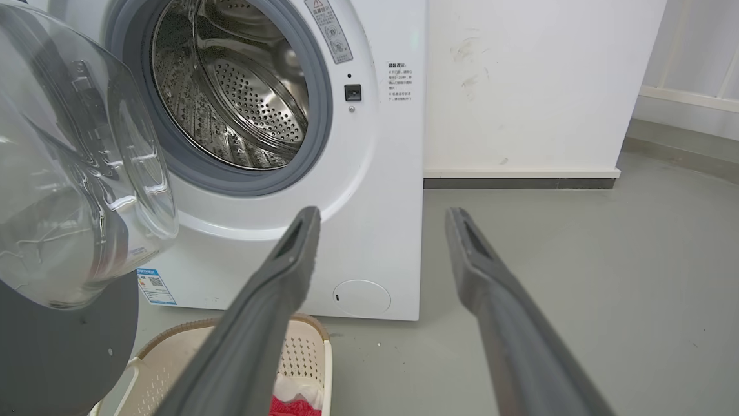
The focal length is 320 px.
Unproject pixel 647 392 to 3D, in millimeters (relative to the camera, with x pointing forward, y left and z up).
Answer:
(530, -479, -319)

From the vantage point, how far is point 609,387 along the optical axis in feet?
1.77

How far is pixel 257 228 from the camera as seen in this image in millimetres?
580

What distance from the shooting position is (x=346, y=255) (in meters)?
0.57

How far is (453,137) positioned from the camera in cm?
104.0

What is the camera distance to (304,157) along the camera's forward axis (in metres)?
0.49

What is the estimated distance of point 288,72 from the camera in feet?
2.60

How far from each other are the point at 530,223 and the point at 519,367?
3.252ft

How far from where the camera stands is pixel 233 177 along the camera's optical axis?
21.80 inches

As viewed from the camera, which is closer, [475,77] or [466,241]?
[466,241]

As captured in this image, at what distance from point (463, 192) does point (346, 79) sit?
2.595 feet

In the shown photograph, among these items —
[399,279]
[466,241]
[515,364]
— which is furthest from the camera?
[399,279]

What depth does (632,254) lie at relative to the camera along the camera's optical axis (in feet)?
2.66

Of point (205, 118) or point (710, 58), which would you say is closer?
point (205, 118)

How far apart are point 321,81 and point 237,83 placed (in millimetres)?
504

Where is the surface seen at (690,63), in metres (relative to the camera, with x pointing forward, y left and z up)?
(1.149, -1.247, 0.560)

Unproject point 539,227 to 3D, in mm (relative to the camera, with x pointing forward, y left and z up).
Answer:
(928, -496, -55)

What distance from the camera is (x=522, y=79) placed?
36.19 inches

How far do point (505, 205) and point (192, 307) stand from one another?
36.25 inches

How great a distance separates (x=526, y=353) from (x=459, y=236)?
4.1 centimetres

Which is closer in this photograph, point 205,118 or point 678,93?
point 205,118

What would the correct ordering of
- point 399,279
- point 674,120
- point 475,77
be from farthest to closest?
point 674,120
point 475,77
point 399,279

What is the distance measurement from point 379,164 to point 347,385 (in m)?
0.41
